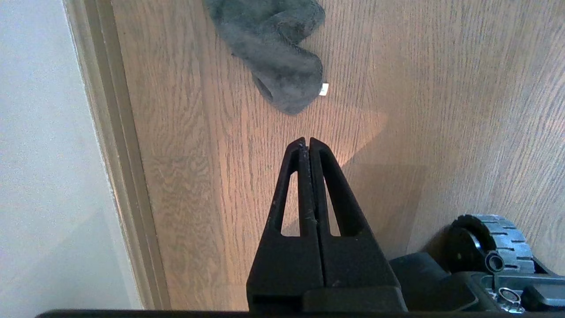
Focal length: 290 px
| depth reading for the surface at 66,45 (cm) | 33.7 |
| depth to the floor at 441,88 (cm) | 44.0 |
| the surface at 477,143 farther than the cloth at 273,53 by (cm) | 8.2 |
